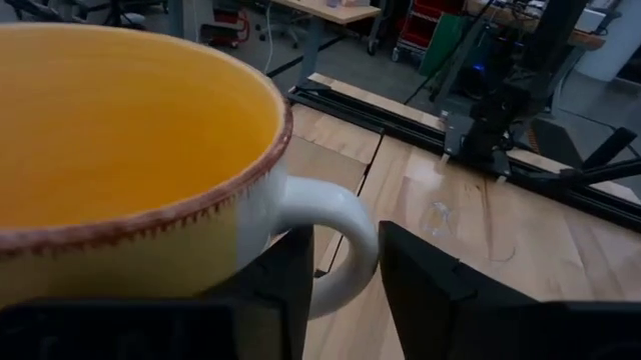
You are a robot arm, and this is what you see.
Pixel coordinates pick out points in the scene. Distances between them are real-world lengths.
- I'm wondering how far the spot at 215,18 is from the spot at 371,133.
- approximately 3.648 m
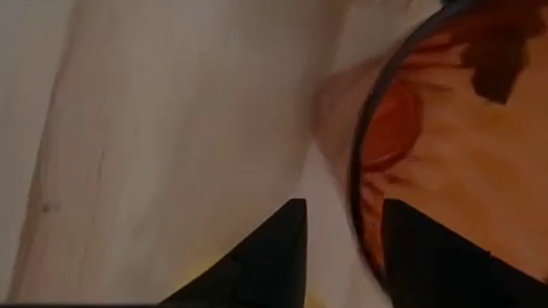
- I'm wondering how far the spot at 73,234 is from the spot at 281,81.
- approximately 0.139 m
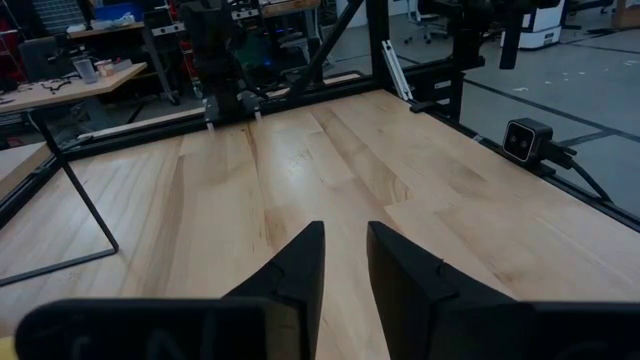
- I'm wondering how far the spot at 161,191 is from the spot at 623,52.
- approximately 5.051 m
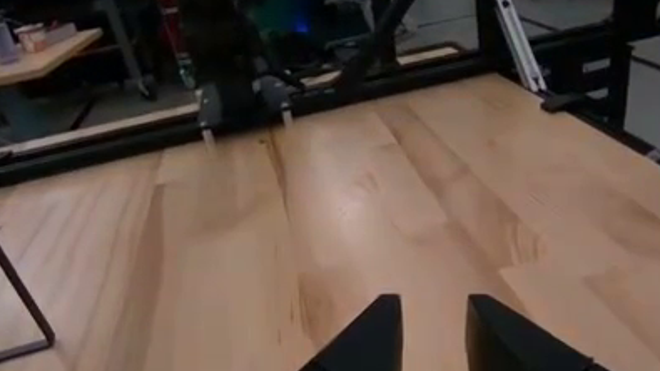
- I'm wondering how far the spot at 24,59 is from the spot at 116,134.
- approximately 1.832 m
